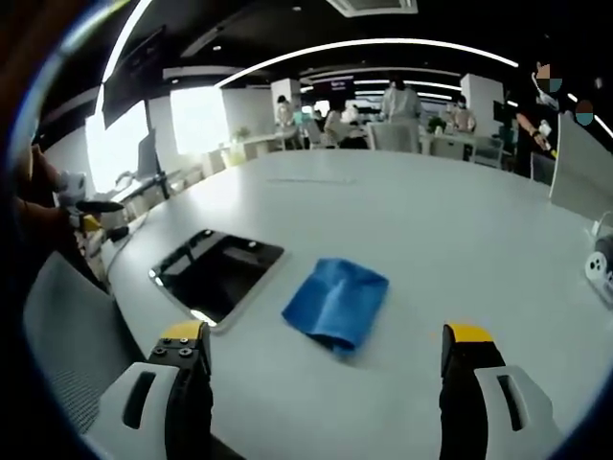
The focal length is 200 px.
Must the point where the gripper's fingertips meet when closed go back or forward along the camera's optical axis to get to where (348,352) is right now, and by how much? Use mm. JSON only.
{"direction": "forward", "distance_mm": 29}

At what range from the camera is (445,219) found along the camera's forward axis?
0.334m

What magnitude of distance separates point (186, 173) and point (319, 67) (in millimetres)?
4578

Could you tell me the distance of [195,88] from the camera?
3.439 meters

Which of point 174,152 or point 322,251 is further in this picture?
point 174,152

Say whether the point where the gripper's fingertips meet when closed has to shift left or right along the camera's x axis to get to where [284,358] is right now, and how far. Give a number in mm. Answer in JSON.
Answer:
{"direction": "left", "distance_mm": 41}

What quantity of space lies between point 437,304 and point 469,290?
5.5 cm

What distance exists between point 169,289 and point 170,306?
0.031 metres

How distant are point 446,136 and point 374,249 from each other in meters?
2.811

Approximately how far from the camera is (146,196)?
39.86 inches

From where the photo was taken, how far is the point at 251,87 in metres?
4.749

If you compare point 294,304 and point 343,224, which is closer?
point 294,304

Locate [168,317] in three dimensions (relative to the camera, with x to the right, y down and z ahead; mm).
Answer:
(-197, 109, 196)

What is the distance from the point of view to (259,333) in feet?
0.601

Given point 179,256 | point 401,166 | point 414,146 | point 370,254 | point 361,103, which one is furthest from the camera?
point 361,103

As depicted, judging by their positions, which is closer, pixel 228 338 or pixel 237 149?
pixel 228 338

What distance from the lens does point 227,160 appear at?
4.059 meters

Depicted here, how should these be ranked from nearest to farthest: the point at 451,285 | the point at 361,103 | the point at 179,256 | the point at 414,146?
the point at 451,285 < the point at 179,256 < the point at 414,146 < the point at 361,103

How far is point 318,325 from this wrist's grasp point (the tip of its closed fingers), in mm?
54

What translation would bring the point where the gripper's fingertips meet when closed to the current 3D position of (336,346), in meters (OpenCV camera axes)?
(0.005, 0.042, 0.031)

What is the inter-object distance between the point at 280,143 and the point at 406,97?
122.33 inches

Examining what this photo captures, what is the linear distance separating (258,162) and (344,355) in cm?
105.4

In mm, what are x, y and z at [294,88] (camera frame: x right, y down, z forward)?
(-753, -4716, 5240)

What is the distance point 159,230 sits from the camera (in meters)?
0.434

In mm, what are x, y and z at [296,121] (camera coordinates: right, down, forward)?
(-463, -2457, 3855)

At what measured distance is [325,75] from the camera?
4.831 metres

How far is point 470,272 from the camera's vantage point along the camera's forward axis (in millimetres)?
215
